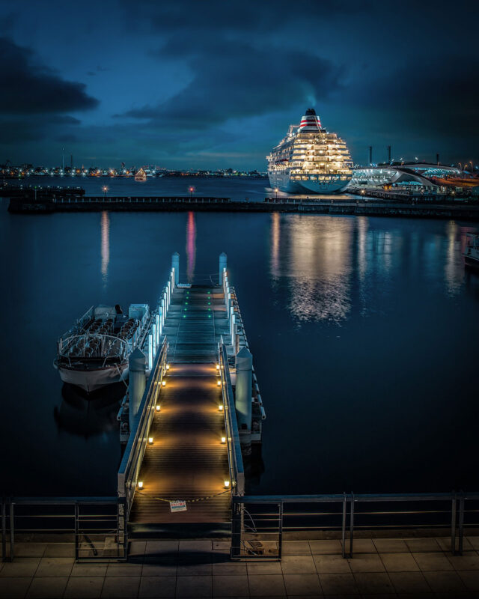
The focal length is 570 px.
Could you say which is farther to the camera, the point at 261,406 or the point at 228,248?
the point at 228,248

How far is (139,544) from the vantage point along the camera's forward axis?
5.90 m

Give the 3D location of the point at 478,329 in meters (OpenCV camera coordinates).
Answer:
(9.99, 1.23, 23.70)

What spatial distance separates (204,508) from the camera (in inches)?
303

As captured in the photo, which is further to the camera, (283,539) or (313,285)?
(313,285)

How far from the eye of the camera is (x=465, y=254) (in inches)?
1540

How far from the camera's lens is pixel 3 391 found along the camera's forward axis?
16.0 m

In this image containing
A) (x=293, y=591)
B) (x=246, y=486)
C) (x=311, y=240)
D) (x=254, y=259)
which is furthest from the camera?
(x=311, y=240)

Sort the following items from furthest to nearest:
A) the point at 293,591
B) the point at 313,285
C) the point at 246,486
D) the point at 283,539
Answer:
1. the point at 313,285
2. the point at 246,486
3. the point at 283,539
4. the point at 293,591

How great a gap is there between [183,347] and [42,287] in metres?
18.9

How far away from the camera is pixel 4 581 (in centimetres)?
510

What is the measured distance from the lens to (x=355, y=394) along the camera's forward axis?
1614 cm

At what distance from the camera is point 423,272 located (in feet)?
123

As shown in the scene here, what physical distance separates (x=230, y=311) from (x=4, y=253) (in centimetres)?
3084

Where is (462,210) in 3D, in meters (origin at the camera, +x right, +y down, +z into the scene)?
(28.84, -11.59, 73.50)

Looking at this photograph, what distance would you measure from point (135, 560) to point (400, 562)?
8.44 feet

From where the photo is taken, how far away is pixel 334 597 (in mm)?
5020

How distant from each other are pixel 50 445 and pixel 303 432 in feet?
19.4

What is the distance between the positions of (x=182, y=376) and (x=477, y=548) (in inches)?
319

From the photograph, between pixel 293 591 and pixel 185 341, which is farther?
pixel 185 341

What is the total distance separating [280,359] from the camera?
1898 cm

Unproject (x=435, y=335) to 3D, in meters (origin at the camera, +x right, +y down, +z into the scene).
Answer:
(7.80, 1.44, 22.53)

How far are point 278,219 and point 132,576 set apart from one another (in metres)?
67.3
